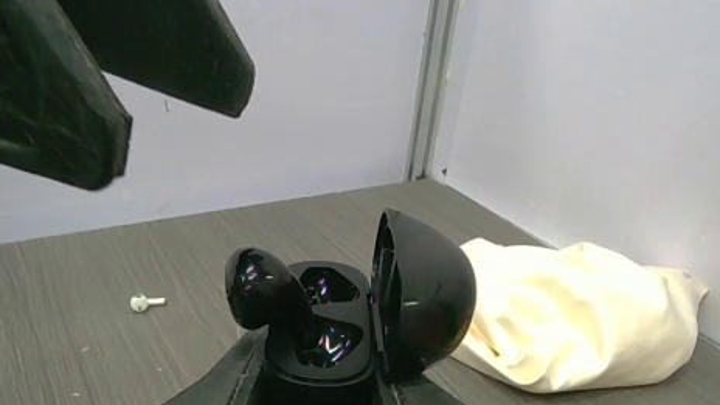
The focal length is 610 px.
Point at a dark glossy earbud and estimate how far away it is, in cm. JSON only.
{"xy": [264, 292], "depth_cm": 10.9}
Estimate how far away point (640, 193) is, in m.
0.654
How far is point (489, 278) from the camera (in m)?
0.553
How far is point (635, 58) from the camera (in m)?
0.632
